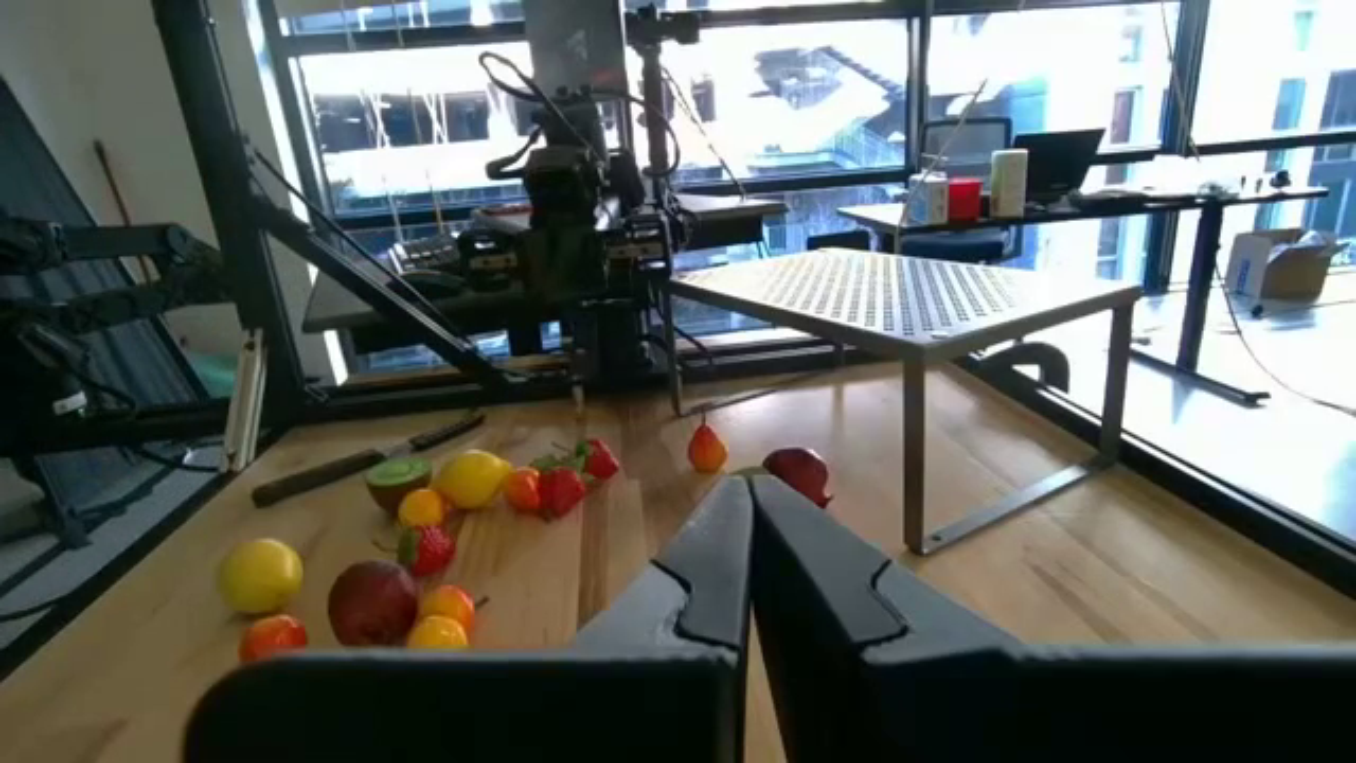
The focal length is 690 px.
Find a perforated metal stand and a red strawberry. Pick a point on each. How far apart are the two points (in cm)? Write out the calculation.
Perforated metal stand: at (920, 310), depth ~ 44.6 cm
Red strawberry: at (426, 552), depth ~ 43.4 cm
Gap in the image plane ~ 35.2 cm
Depth gap = 44.6 - 43.4 = 1.2 cm
Total distance = sqrt(gap in the image plane**2 + depth gap**2) = sqrt(35.2**2 + 1.2**2) = 35.2 cm
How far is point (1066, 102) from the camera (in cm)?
365.0
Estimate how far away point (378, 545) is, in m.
0.475
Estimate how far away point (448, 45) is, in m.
3.336
